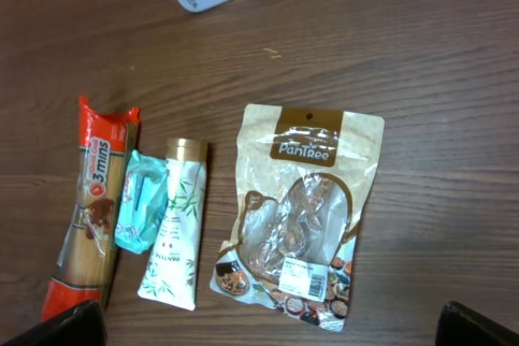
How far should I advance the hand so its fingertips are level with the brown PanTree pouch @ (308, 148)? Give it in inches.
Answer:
About 11.4 in along the axis.
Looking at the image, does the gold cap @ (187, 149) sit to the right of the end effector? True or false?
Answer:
False.
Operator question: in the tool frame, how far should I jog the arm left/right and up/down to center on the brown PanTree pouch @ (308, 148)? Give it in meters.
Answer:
You'd move 0.041 m to the right and 0.042 m down.
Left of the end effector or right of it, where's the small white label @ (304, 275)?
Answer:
Right.
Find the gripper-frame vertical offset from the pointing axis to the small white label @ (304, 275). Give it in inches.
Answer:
The up/down move of the end effector in its own frame that lines it up with the small white label @ (304, 275) is 6.3 in down.
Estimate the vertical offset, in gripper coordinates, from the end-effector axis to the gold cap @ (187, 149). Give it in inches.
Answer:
For the arm to point straight at the gold cap @ (187, 149), its up/down shift in the gripper's frame is 2.1 in down.
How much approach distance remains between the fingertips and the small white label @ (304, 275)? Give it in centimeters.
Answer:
The small white label @ (304, 275): 22.3 cm.
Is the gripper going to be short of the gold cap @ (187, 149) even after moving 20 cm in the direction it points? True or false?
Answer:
True.
